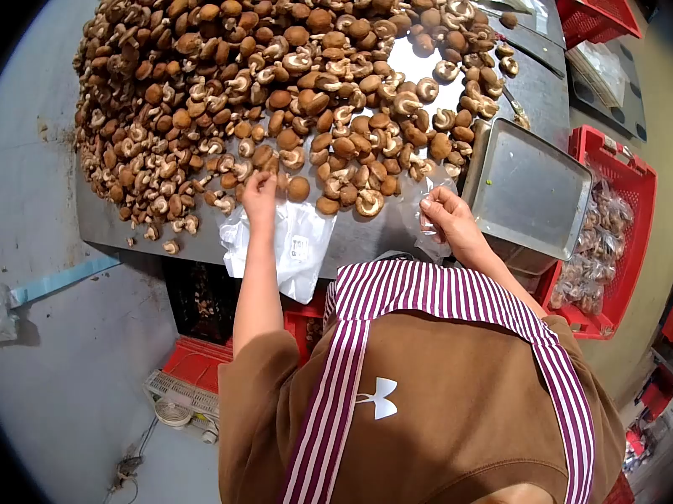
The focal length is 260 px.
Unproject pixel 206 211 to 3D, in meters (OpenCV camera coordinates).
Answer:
(-0.349, -0.106, 0.626)

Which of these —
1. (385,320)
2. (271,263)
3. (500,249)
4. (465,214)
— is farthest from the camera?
(500,249)

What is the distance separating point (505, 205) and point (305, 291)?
0.49 meters

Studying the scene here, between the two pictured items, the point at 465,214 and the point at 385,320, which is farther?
the point at 465,214

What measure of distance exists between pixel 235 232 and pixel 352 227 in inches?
11.27

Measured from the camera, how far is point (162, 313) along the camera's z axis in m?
1.35

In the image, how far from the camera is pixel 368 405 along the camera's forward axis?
0.18 metres

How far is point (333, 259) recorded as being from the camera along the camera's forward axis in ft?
2.01

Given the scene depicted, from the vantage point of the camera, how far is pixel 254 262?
436mm

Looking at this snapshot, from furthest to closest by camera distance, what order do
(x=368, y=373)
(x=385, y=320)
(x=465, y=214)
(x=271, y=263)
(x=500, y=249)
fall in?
(x=500, y=249) > (x=271, y=263) > (x=465, y=214) > (x=385, y=320) > (x=368, y=373)

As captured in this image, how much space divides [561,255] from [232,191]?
83.0cm

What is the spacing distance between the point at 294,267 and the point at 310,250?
6.1cm

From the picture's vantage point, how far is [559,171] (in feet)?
1.28

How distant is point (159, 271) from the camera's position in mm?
1389

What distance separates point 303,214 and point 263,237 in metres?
0.16

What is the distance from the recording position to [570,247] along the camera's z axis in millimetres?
430

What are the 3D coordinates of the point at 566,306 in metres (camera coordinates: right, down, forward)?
(0.787, 0.192, 0.608)

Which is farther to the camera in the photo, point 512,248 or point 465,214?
point 512,248

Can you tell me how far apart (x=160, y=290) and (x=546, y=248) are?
5.964 feet

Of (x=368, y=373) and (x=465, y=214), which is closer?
(x=368, y=373)

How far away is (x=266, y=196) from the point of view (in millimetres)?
462

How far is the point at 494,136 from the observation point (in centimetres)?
39.0

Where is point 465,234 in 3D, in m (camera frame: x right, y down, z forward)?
(0.187, -0.026, 0.343)
